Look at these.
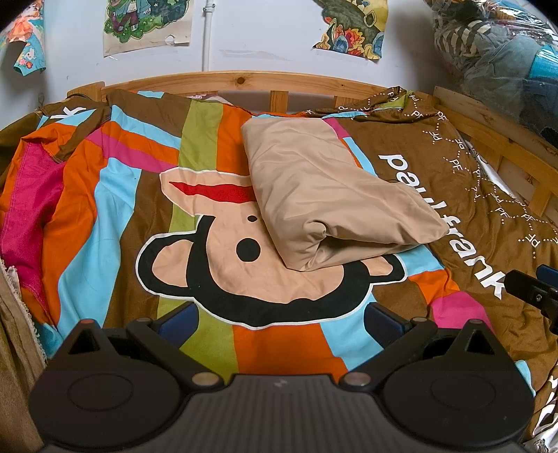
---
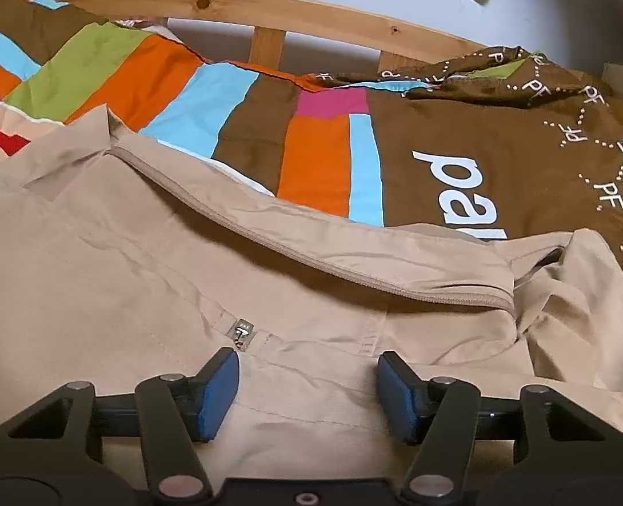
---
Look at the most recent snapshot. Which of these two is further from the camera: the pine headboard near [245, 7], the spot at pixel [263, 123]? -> That's the pine headboard near [245, 7].
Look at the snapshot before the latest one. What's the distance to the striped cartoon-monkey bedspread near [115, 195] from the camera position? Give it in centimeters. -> About 29.0 centimeters.
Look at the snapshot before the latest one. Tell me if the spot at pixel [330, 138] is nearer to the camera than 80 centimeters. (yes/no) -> yes
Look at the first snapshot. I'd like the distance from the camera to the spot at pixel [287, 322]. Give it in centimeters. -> I'd say 25.8 centimeters.
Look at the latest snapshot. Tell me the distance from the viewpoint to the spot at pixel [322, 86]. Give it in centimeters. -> I'd estimate 59.9 centimeters.
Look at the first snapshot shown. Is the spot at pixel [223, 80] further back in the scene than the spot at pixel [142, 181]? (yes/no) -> yes
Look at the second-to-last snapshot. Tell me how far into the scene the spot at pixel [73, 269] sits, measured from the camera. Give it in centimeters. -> Looks like 18.8 centimeters.
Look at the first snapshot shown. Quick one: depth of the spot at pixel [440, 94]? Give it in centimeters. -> 68.4 centimeters.
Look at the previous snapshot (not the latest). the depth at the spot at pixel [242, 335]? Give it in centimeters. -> I'd say 24.0 centimeters.
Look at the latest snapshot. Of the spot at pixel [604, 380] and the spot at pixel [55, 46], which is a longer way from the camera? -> Farther: the spot at pixel [55, 46]
